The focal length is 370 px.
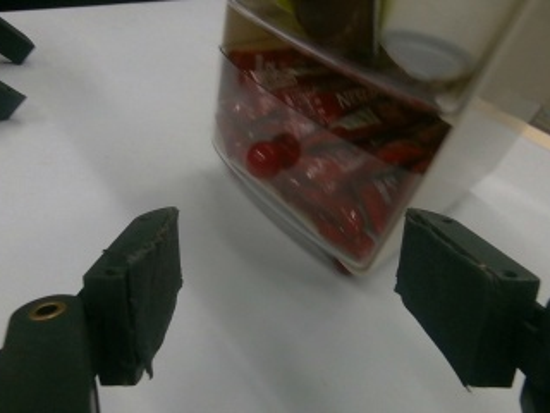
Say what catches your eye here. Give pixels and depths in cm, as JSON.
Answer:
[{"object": "small red knob", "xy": [270, 155], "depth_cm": 16.5}]

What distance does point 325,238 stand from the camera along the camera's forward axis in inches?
7.18

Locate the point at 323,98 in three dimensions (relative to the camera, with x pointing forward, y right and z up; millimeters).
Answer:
(188, 24, 54)

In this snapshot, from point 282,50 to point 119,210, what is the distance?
127 mm

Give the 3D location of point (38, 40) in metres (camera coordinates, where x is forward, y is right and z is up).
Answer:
(0.330, -0.218, 0.153)

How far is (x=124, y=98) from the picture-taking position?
0.947 ft

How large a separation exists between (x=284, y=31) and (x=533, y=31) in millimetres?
83

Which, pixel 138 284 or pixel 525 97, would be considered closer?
pixel 138 284

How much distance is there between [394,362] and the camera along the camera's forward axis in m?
0.172

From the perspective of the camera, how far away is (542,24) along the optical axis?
0.124 meters

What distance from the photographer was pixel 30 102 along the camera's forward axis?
0.855ft

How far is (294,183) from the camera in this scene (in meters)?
0.182

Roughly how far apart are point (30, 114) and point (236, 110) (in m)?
0.160

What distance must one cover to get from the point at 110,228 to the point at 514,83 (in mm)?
194

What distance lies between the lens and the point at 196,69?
347 mm

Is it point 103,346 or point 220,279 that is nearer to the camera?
point 103,346

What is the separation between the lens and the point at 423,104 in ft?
0.424
